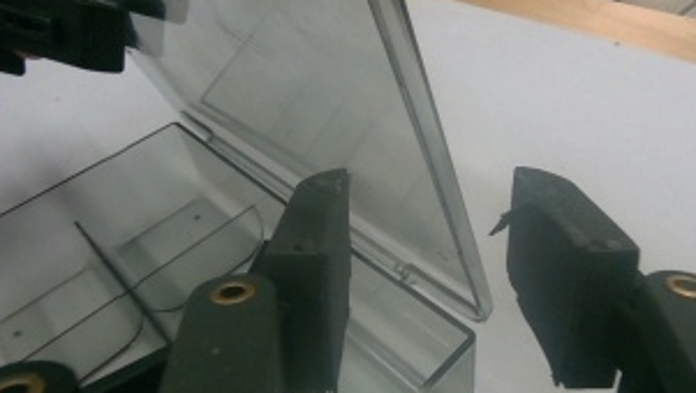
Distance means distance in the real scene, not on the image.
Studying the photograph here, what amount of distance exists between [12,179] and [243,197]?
184 mm

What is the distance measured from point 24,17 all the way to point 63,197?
7.8cm

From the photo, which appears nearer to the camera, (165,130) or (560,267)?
(560,267)

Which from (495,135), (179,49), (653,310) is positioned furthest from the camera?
(495,135)

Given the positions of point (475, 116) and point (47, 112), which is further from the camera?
point (47, 112)

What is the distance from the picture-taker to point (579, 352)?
0.231 ft

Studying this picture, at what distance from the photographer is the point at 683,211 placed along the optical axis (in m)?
0.207

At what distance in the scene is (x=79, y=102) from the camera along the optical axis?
380 mm

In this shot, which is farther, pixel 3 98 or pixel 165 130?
pixel 3 98

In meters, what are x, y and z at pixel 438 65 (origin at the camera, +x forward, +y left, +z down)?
(0.334, -0.061, -0.087)

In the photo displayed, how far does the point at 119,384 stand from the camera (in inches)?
2.69

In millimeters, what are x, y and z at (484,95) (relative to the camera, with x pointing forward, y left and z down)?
(299, -83, -61)

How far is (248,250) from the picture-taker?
23.1 cm

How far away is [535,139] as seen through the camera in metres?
0.261

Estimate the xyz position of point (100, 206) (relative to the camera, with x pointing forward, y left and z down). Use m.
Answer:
(0.240, 0.112, 0.005)

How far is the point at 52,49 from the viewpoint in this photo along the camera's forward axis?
0.185 meters

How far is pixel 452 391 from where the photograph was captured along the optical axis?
138mm

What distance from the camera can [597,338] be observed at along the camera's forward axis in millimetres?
70

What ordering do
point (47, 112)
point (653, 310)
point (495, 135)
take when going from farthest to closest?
point (47, 112) > point (495, 135) > point (653, 310)

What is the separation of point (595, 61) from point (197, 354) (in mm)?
317

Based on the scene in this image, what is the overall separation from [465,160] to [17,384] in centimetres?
22.4

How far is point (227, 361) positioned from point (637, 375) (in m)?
0.055

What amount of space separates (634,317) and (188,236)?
0.724 feet
